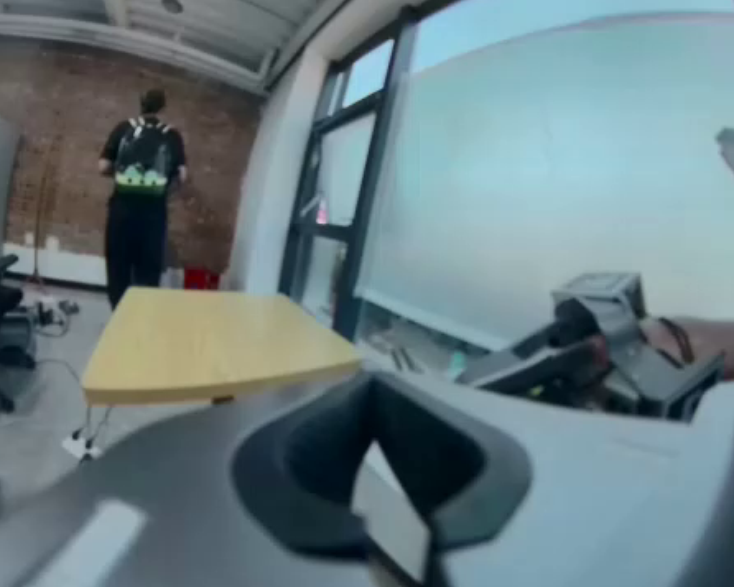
Pixel (430, 288) is less than 0.6 metres from camera, true? Yes or no?
No.
Find the depth of pixel (262, 247). Give it in metres.
Approx. 1.95 metres.
how much behind pixel (418, 240) is pixel (306, 291)
Give it in metres.
Approx. 1.07 metres.
Pixel (219, 107) — depth (metres)?
Approx. 2.18 metres.
What's the camera depth reading for pixel (588, 365) (metres)?
Approx. 0.15 metres.
